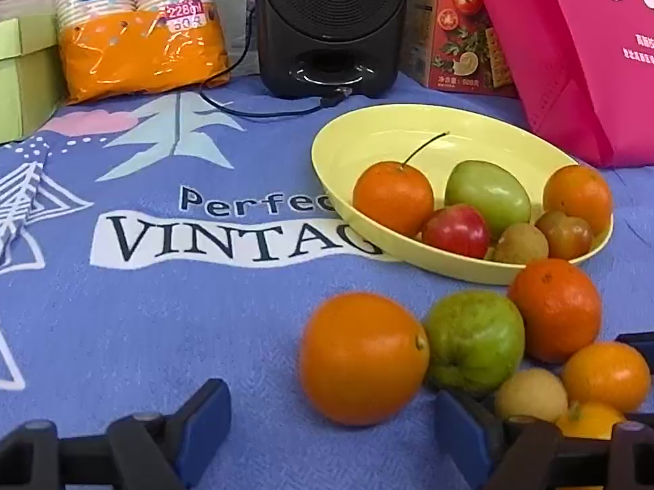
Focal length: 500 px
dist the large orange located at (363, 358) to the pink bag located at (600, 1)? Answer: About 15.5 inches.
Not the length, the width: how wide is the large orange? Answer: Approximately 1.6 inches.
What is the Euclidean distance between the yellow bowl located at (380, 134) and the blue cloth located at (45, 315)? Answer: Around 9.6 inches, point to point.
